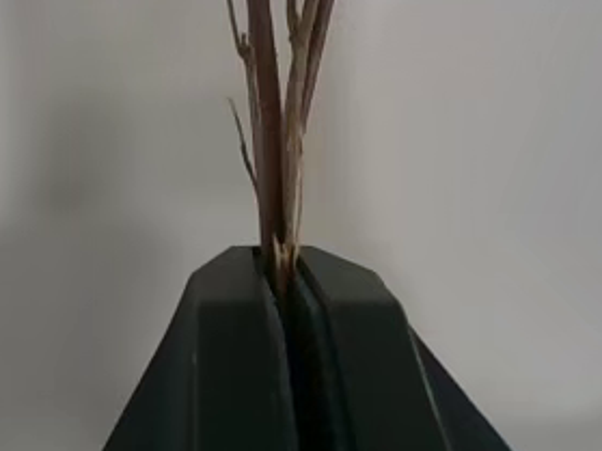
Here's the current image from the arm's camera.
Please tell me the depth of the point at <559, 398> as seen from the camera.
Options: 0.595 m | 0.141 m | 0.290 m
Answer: 0.141 m
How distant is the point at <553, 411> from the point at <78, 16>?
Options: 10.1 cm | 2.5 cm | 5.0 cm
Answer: 10.1 cm
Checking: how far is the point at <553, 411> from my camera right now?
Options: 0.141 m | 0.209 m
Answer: 0.141 m
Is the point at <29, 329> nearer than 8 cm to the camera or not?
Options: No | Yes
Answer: No
